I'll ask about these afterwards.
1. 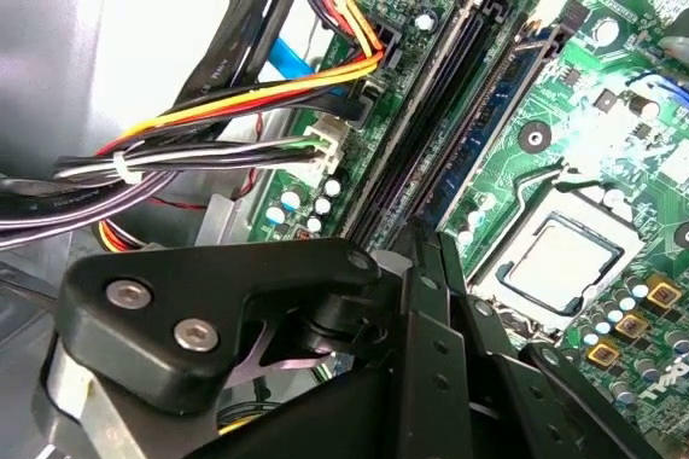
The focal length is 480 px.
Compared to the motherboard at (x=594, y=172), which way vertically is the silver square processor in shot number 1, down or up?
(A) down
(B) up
A
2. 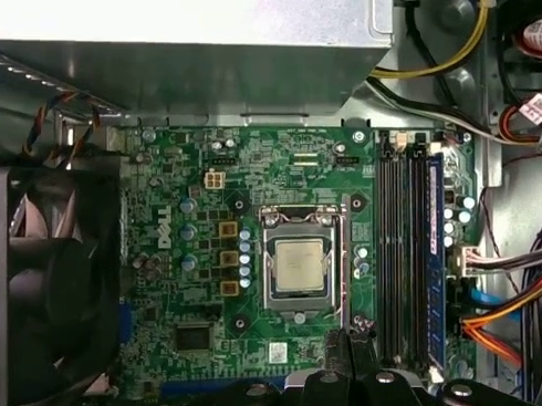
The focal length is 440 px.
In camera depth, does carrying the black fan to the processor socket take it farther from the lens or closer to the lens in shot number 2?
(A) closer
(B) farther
B
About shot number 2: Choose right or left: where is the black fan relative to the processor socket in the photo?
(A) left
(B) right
A
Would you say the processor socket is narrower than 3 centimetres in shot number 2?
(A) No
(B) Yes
A
